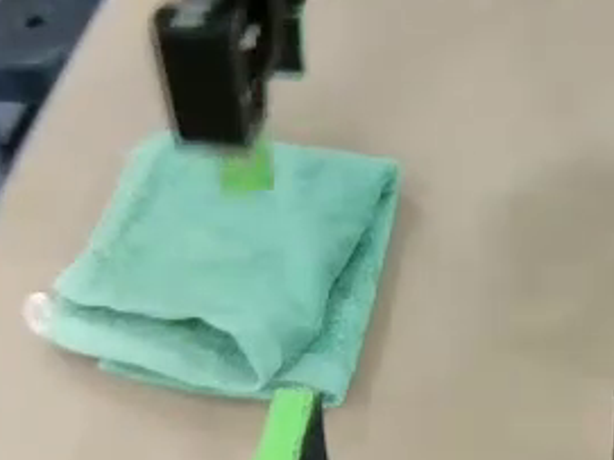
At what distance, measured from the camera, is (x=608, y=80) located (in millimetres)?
565

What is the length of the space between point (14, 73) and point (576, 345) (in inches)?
48.98

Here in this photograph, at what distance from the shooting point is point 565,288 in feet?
1.543

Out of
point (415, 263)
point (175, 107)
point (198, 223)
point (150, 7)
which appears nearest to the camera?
point (175, 107)

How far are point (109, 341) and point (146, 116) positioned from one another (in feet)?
0.627

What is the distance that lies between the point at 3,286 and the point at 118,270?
8.9cm

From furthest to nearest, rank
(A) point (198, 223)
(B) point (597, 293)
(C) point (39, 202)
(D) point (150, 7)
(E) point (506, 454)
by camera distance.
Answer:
(D) point (150, 7) → (C) point (39, 202) → (A) point (198, 223) → (B) point (597, 293) → (E) point (506, 454)

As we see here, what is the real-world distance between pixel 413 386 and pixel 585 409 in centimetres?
9.6

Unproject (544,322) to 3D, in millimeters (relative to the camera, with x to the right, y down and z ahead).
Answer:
(136, 54, 459)

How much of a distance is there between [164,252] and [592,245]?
271 mm

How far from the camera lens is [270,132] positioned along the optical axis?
1.901 feet

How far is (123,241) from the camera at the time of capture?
0.530 m

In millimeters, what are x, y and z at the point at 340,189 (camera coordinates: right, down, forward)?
(21, -26, 522)

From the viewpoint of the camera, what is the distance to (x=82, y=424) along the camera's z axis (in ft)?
1.528

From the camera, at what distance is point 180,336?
490 mm

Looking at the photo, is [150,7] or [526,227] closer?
[526,227]

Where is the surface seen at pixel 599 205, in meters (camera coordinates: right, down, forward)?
(0.185, -0.016, 0.502)

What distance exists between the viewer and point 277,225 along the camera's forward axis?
524 mm

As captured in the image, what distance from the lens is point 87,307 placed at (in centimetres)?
49.2

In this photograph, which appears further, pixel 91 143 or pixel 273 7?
pixel 91 143

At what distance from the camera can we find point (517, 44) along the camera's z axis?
59.9cm

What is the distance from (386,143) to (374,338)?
0.149m
